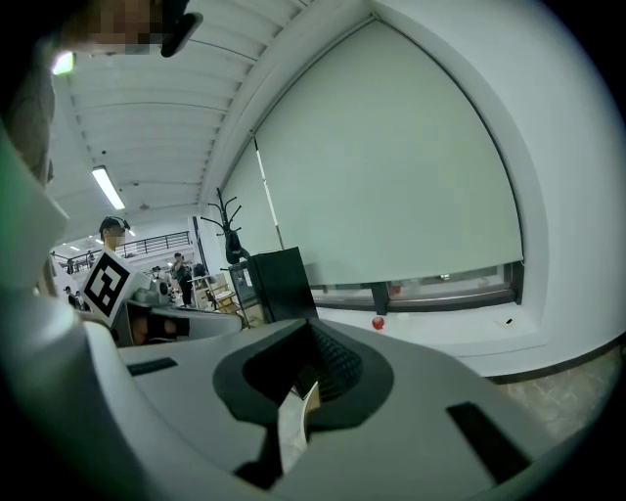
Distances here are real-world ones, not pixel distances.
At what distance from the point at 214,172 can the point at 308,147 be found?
201.2 centimetres

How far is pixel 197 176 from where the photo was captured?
2285 millimetres

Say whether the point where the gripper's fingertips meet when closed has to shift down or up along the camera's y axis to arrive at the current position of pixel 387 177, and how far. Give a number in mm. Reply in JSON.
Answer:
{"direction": "up", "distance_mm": 450}

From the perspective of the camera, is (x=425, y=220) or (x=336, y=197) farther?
(x=336, y=197)

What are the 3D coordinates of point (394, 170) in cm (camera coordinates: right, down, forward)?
(45.2, -42.7, 70.3)

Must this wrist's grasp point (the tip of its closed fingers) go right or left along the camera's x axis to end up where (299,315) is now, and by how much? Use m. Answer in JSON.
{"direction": "left", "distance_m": 0.078}

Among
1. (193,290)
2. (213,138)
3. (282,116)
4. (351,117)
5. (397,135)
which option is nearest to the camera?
(397,135)

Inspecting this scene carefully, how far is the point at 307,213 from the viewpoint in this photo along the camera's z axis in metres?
1.192

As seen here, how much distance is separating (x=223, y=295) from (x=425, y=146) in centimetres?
291.1

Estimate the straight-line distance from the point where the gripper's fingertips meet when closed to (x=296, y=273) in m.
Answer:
0.895

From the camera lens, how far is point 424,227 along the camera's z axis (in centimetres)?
66.4

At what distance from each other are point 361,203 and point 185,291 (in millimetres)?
4566

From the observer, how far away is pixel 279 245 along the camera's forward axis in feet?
5.036

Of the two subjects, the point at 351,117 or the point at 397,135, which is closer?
the point at 397,135

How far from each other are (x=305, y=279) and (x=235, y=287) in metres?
0.525

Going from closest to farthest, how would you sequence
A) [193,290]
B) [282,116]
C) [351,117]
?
[351,117]
[282,116]
[193,290]

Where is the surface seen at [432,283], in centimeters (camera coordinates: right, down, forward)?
(88.4, 26.0, 90.2)

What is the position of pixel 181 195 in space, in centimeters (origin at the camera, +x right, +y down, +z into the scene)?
(-289.6, -116.7, 253.9)

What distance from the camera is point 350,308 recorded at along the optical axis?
120.4cm

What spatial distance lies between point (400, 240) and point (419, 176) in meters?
0.358

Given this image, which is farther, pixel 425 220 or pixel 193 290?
pixel 193 290

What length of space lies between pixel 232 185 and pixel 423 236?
257.4 centimetres

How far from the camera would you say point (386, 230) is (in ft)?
2.651

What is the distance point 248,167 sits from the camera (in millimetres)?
1697

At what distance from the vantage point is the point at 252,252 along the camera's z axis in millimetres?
1998

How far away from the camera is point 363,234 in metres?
0.911

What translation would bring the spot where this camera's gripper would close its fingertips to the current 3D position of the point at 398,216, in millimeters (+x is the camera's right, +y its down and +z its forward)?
(484, -227, 642)
